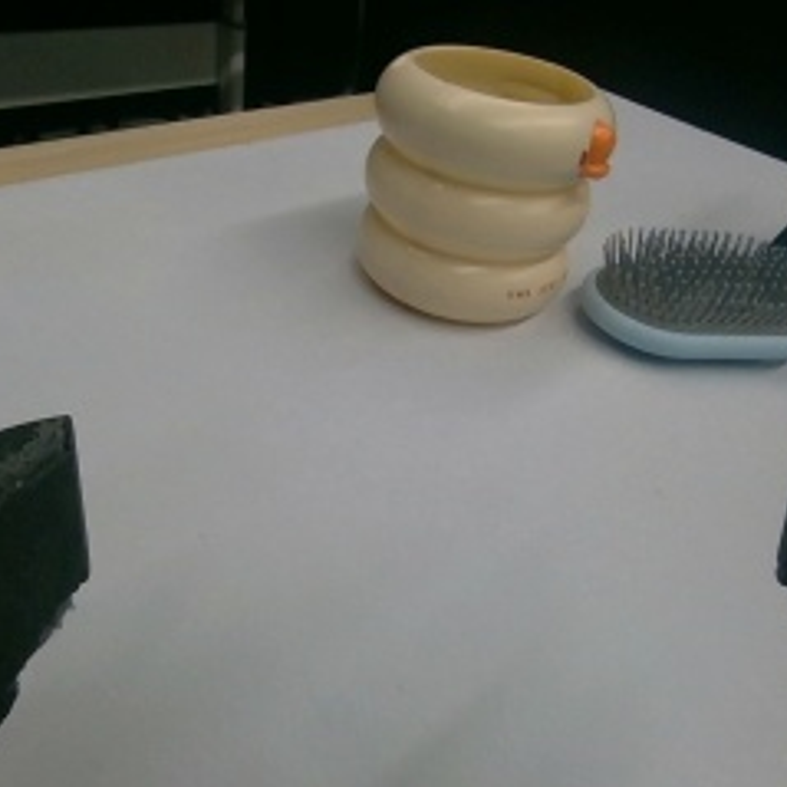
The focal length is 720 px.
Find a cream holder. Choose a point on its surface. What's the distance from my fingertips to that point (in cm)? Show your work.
Where the fingertips would meet: pixel (429, 442), depth ≈ 11.4 cm
Cream holder: pixel (498, 123), depth ≈ 27.1 cm
Ahead = object depth − fingertip depth = 27.1 − 11.4 = 15.7 cm
Right of the fingertips ≈ 4.0 cm
Down from the fingertips ≈ -11.1 cm
Distance = √(ahead² + right² + down²) = √(15.7² + 4.0² + (-11.1)²) = 19.6 cm
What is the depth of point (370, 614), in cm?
20.8
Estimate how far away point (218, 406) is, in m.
0.266
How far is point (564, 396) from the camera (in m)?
0.301
